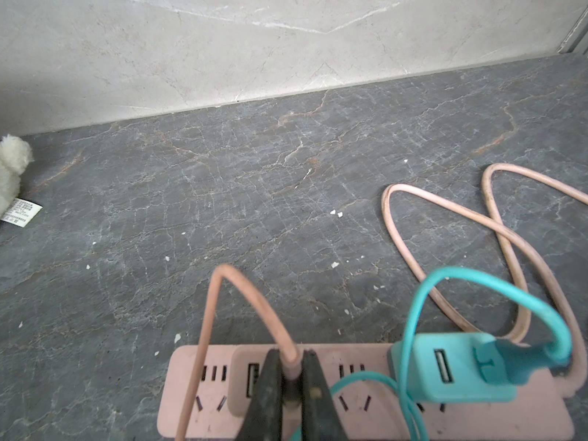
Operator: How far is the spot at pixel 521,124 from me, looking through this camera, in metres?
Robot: roughly 0.308 metres
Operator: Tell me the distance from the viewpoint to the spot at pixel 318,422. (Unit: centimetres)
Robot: roughly 6.0 centimetres
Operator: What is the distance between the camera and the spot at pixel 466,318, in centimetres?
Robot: roughly 18.7 centimetres
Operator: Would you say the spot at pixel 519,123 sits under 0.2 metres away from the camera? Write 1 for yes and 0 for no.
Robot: 0
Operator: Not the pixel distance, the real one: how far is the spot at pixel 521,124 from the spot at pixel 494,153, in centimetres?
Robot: roughly 7.2 centimetres
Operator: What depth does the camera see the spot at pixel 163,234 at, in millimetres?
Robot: roughly 241 millimetres
